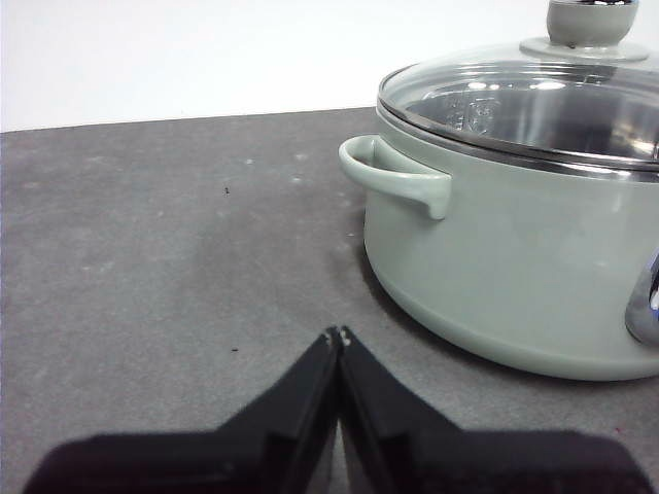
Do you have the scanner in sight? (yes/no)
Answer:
no
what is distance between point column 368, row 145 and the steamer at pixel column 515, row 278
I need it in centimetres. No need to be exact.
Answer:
11 centimetres
